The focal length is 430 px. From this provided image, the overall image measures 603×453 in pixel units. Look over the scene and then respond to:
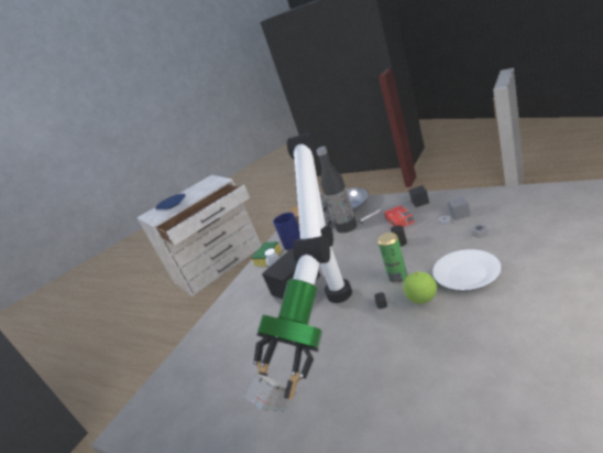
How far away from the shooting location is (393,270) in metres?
1.13

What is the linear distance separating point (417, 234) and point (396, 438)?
67.1 centimetres

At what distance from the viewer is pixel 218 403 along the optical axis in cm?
99.6

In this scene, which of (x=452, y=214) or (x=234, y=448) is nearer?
(x=234, y=448)

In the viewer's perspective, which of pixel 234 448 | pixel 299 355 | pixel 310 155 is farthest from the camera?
pixel 310 155

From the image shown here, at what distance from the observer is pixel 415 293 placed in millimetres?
1022

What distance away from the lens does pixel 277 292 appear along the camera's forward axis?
125.4cm

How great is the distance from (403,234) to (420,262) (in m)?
0.12

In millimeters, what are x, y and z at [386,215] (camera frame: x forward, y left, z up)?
(1424, -284, 37)

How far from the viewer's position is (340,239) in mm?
1442

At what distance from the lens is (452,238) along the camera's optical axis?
124.3cm

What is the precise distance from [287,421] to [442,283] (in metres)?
0.49

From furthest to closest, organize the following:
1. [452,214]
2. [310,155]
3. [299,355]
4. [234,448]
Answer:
[452,214], [310,155], [234,448], [299,355]

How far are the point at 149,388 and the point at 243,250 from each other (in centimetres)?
169.9

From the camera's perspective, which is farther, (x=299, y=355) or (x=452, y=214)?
(x=452, y=214)

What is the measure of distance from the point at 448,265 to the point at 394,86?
1.86 meters

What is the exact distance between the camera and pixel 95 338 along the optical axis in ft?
8.49

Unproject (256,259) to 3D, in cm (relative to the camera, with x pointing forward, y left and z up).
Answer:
(145.0, 15.1, -11.2)

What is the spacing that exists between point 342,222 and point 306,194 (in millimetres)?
524

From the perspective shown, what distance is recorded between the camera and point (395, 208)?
1.44 m

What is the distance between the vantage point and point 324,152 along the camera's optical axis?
1356 mm

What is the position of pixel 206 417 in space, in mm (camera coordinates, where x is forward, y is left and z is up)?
(974, 215, -430)
